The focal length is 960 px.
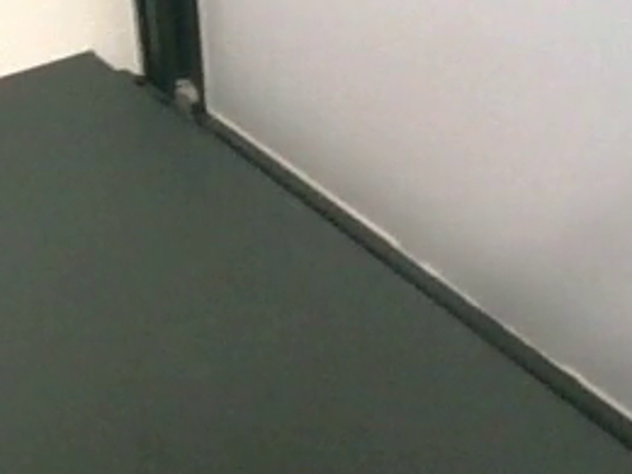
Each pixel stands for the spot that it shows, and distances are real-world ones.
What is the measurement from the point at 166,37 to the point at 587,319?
301 millimetres

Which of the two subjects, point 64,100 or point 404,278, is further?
point 64,100

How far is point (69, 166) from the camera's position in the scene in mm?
452

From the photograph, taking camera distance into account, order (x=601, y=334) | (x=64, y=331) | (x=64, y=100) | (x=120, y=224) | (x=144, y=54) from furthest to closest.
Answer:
1. (x=144, y=54)
2. (x=64, y=100)
3. (x=120, y=224)
4. (x=601, y=334)
5. (x=64, y=331)

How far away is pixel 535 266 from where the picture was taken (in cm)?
39.0

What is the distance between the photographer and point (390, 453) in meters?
0.297

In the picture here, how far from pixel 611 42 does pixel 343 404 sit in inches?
5.76

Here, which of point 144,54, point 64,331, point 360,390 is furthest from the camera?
point 144,54

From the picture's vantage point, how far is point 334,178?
1.622 ft

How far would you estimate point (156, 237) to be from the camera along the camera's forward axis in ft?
1.312

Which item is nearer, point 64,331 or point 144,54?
point 64,331

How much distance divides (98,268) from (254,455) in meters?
0.123

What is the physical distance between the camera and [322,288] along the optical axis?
36.9cm

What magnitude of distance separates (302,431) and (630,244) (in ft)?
0.441

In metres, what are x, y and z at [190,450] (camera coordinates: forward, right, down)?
(0.297, -0.040, 0.068)

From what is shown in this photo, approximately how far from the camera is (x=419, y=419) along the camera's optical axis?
310 millimetres

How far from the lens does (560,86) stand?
350mm

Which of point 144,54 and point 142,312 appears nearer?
point 142,312

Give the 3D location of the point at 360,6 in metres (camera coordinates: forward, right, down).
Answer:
(0.428, 0.018, -0.100)

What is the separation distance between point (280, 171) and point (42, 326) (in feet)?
0.584

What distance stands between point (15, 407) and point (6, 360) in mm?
26

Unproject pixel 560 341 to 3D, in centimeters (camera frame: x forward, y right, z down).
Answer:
(39.1, 9.6, 4.2)

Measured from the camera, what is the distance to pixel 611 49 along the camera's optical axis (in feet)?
1.075
